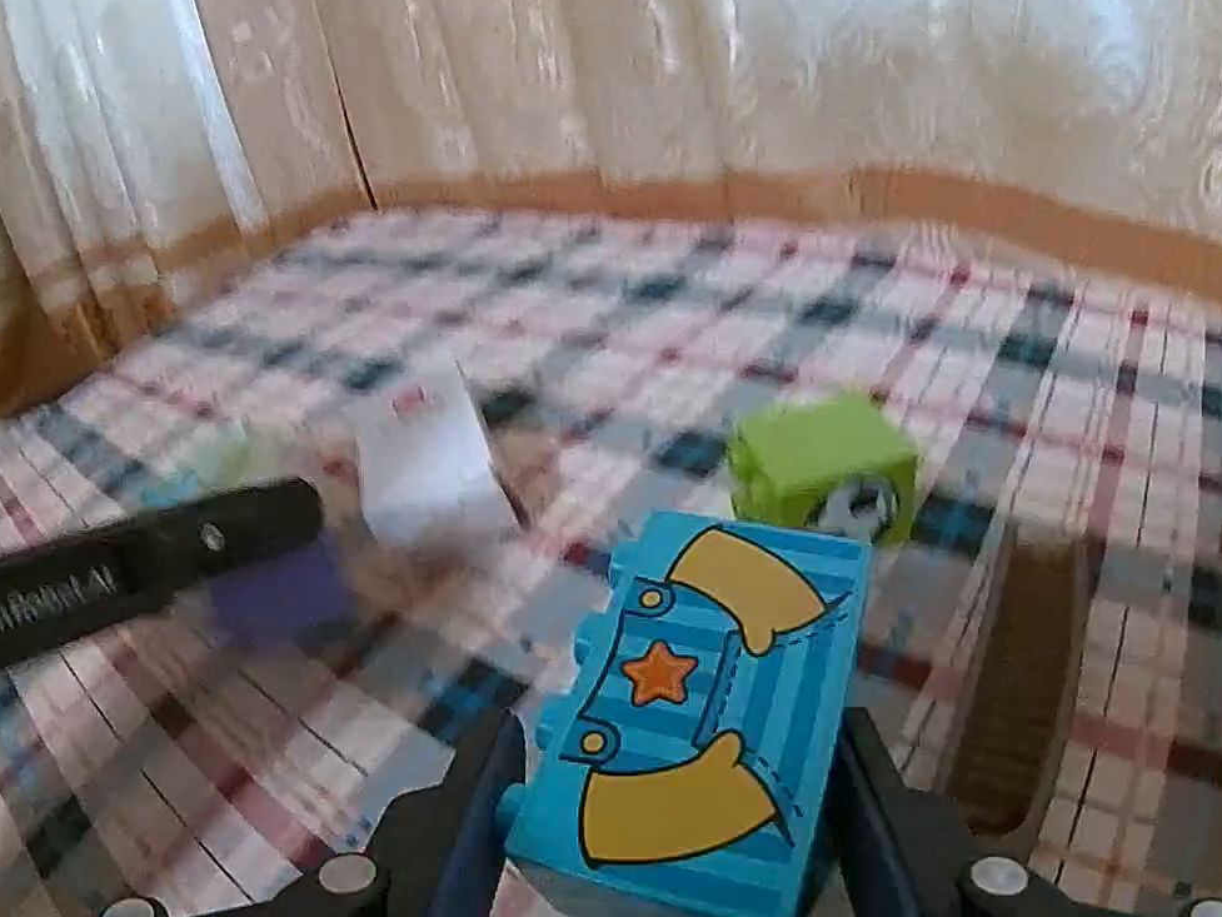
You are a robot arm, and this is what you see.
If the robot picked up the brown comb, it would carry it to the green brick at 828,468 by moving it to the left in the frame.
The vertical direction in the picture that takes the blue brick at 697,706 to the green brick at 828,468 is up.
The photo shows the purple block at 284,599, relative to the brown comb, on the left.
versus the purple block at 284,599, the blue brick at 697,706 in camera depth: closer
